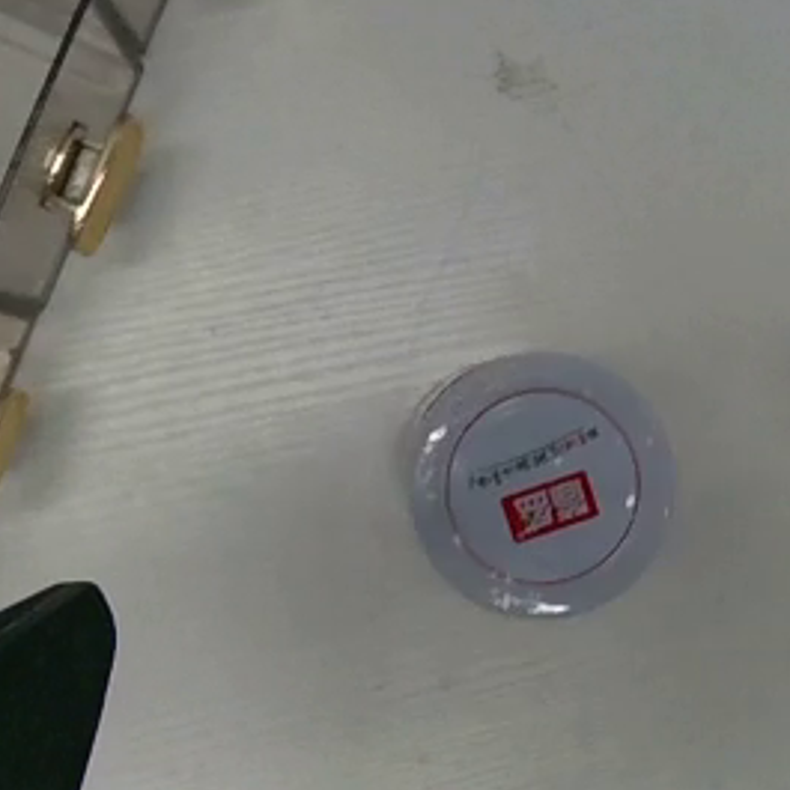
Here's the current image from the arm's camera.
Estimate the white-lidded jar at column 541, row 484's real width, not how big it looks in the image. Approximately 5.9 centimeters
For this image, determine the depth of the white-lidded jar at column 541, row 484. Approximately 26.2 centimeters
